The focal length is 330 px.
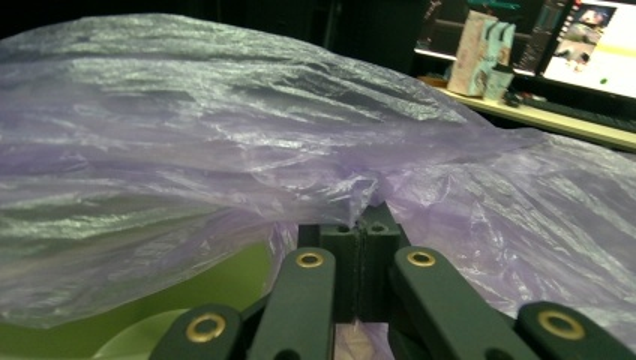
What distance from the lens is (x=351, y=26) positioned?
1871 millimetres

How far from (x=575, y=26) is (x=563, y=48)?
3.68 inches

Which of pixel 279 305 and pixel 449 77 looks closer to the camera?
pixel 279 305

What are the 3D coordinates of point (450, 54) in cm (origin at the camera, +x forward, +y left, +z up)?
(161.5, -66.4, 62.4)

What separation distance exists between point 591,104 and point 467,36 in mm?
744

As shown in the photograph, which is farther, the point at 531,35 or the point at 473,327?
the point at 531,35

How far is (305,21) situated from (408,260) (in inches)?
60.44

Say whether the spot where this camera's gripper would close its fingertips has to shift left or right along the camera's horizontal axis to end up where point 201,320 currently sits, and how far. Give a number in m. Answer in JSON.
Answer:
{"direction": "left", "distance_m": 0.029}

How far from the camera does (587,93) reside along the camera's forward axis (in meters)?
1.50

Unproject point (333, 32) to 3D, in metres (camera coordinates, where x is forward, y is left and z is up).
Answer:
(1.931, -0.098, 0.878)

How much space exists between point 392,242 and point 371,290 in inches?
0.52

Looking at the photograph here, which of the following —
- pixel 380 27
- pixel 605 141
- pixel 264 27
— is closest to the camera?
pixel 605 141

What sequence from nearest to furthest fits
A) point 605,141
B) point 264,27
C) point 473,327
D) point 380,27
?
point 473,327, point 605,141, point 264,27, point 380,27

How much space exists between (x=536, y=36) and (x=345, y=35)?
96.9 centimetres

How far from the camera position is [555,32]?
1.46 metres

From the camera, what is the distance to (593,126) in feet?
4.21

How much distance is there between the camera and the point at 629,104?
4.806 feet

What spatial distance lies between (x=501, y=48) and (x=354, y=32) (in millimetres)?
826

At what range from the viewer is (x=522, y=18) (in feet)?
4.84

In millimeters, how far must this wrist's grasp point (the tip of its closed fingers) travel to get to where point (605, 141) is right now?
1525

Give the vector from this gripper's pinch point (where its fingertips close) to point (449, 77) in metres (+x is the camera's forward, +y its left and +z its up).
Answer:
(1.386, -0.600, 0.481)

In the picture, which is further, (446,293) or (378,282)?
(378,282)

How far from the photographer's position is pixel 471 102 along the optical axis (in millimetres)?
1314

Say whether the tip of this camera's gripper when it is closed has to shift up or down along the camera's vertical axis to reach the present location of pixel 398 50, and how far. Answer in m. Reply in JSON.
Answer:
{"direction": "up", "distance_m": 0.645}

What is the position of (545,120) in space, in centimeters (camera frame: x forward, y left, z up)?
(125.0, -88.0, 22.9)

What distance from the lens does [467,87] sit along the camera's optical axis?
4.384ft

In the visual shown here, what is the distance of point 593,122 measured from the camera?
133.5 cm
